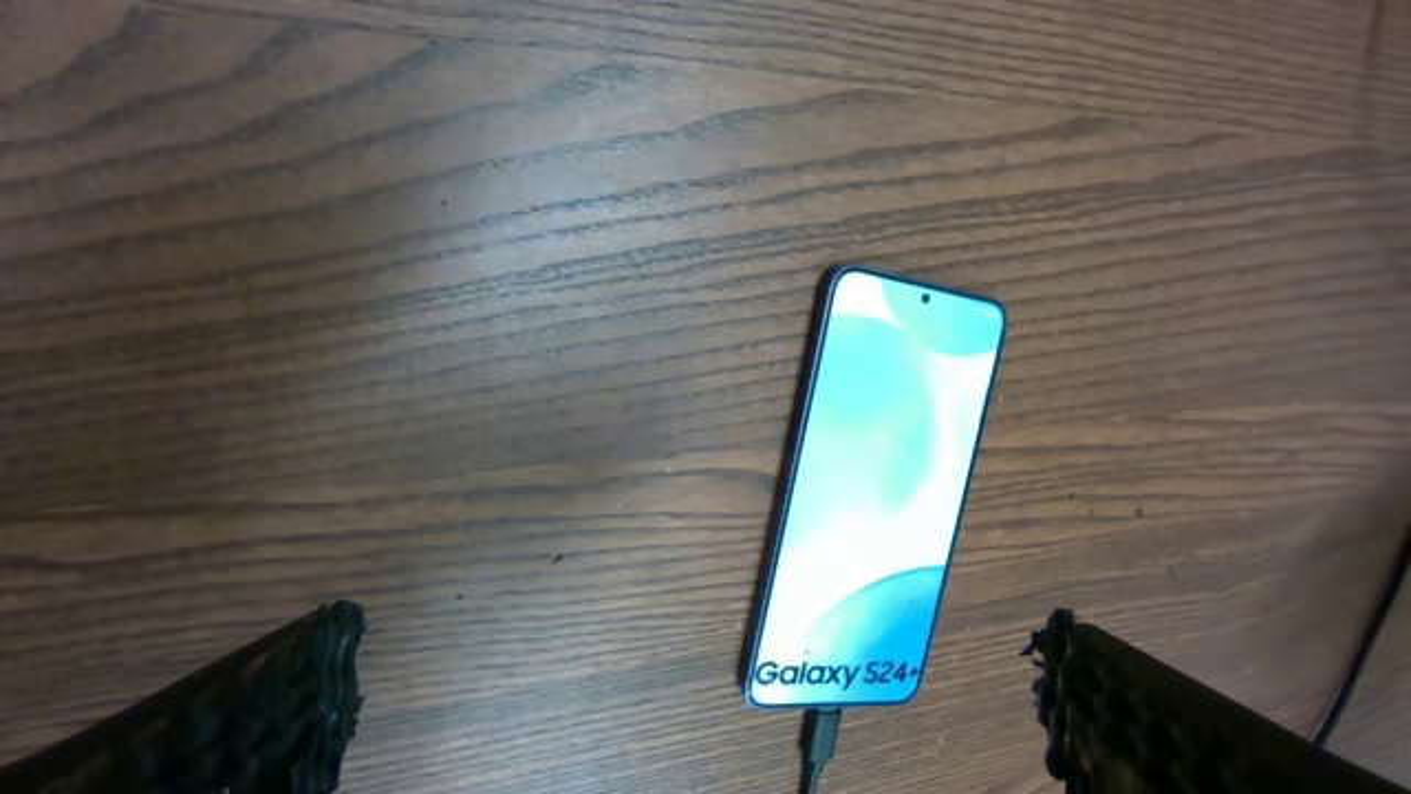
What's the span of the phone along its longest direction? No need to be exact.
Answer: Approx. 16 centimetres.
how far away is the connector from the camera in this shot
No need to be exact.
Answer: Approx. 27 centimetres.
From where this photo was taken, how far away is the phone? No need to be exact.
Answer: Approx. 25 centimetres.
